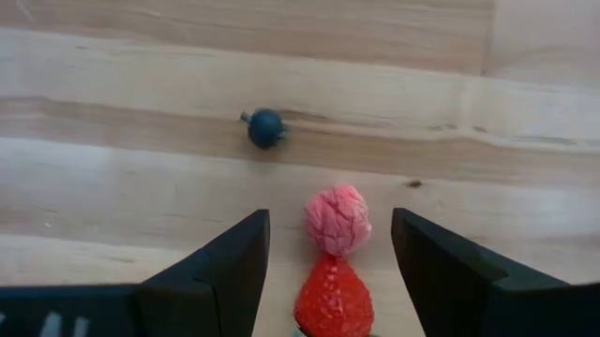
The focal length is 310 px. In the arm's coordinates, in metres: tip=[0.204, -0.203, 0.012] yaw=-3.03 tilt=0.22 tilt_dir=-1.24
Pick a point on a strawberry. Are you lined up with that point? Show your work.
Strawberry: at (334, 308)
Where the gripper would land: (334, 218)
Error right in the picture ≈ 0.000 m
Error up in the picture ≈ -0.033 m
Picture right, in the arm's axes = (cos(yaw), sin(yaw)) = (cos(-3.03), sin(-3.03)) = (-0.994, -0.111)
Picture up, in the arm's axes = (-sin(yaw), cos(yaw)) = (0.111, -0.994)
Move = error right × picture right + error up × picture up = 0.000 × (-0.994, -0.111) + (-0.033) × (0.111, -0.994) = (-0.004, 0.033) m
New position = tip + move = (0.204, -0.203) + (-0.004, 0.033) = (0.200, -0.170) m
Length of the move = √((-0.004)² + 0.033²) = 0.033 m
Lined up (within 0.02 m)? 0.033 ≥ 0.02, so no
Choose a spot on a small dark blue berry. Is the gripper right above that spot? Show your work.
Small dark blue berry: at (265, 124)
Where the gripper would land: (334, 218)
Error right in the picture ≈ -0.027 m
Error up in the picture ≈ 0.035 m
Picture right, in the arm's axes = (cos(yaw), sin(yaw)) = (cos(-3.03), sin(-3.03)) = (-0.994, -0.111)
Picture up, in the arm's axes = (-sin(yaw), cos(yaw)) = (0.111, -0.994)
Move = error right × picture right + error up × picture up = -0.027 × (-0.994, -0.111) + 0.035 × (0.111, -0.994) = (0.031, -0.032) m
New position = tip + move = (0.204, -0.203) + (0.031, -0.032) = (0.235, -0.235) m
Length of the move = √(0.031² + (-0.032)²) = 0.045 m
Lined up (within 0.02 m)? 0.045 ≥ 0.02, so no
